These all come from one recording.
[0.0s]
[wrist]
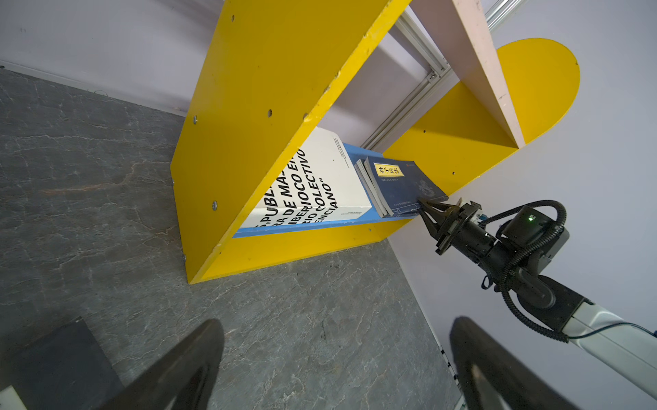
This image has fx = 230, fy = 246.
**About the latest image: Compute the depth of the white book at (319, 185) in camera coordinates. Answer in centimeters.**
About 32.7 centimeters from the camera.

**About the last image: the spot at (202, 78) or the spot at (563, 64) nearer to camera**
That would be the spot at (202, 78).

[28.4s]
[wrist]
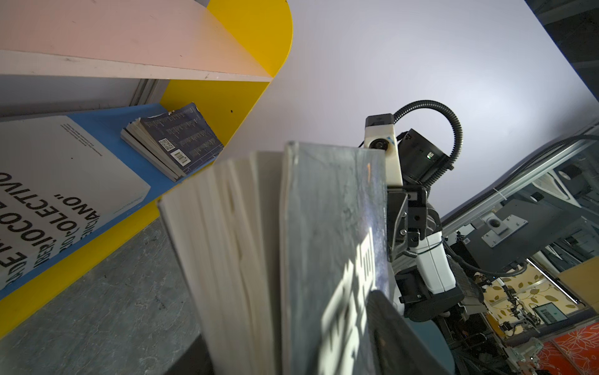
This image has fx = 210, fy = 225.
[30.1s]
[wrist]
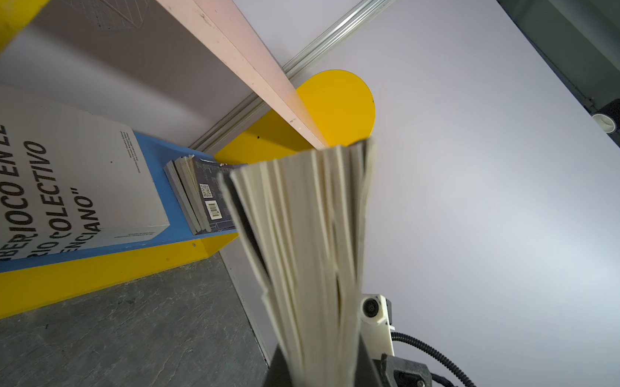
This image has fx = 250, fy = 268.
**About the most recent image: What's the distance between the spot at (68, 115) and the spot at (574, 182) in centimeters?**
About 91.2 centimeters.

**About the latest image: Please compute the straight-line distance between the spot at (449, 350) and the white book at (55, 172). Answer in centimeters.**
roughly 77.2 centimeters

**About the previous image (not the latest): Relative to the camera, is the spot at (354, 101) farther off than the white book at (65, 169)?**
yes

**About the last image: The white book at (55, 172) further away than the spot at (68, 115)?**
no

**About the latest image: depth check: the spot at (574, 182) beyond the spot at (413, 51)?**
no

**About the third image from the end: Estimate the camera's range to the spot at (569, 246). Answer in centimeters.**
About 52.3 centimeters from the camera.

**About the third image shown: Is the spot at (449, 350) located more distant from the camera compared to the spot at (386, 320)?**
yes

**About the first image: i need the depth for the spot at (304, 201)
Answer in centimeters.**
Maybe 29.0 centimeters.

